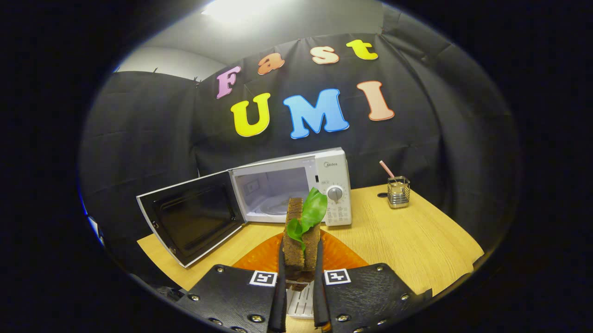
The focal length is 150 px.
the white microwave located at (331, 185) depth estimate (centimetres): 39
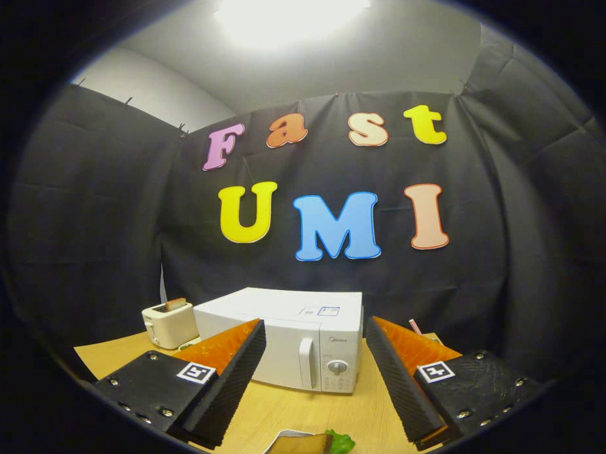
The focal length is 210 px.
the small cream toaster located at (169, 325) depth estimate (centimetres): 54
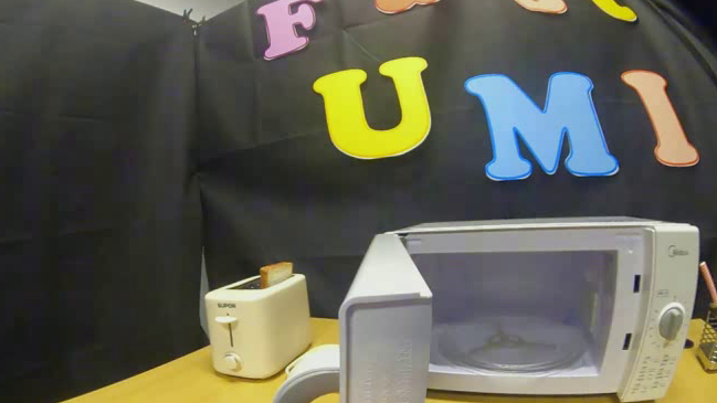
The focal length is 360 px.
the spot at pixel (341, 127) depth estimate (centimetres): 95
